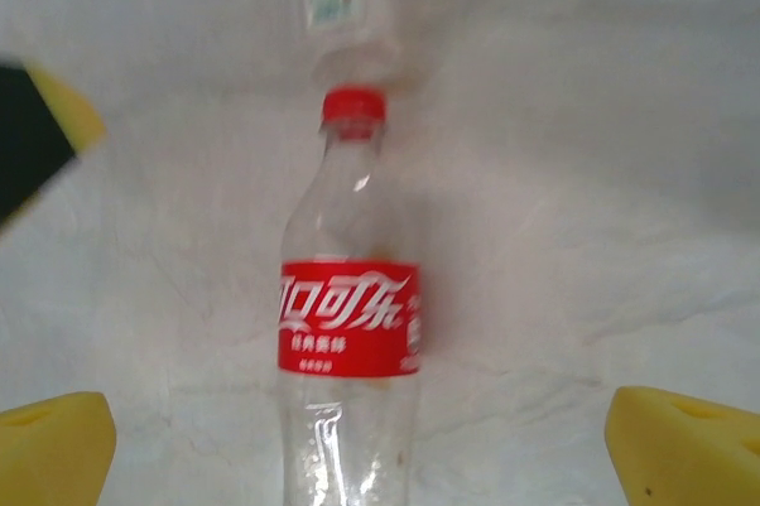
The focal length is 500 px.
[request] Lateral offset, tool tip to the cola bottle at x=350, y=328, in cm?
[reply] left by 0.2 centimetres
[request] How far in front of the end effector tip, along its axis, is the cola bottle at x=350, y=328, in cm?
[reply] approximately 8.6 centimetres
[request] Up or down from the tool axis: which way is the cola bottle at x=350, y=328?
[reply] down
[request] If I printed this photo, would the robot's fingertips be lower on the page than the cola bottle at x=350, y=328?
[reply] yes
